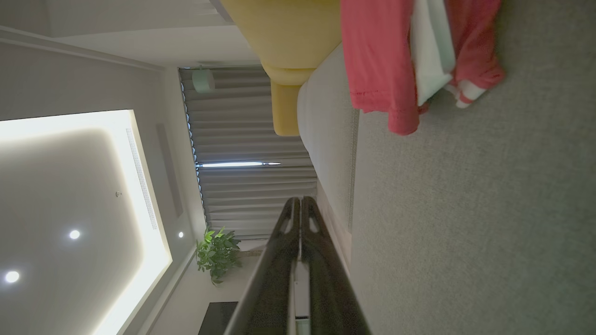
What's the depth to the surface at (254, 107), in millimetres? around 3499 mm
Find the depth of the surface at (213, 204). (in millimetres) around 4067 mm
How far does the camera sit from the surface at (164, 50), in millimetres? around 2140 mm
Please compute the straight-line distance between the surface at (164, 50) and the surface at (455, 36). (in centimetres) around 272.7 cm
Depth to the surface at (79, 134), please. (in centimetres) around 204.8 cm
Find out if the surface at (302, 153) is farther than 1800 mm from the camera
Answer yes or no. yes
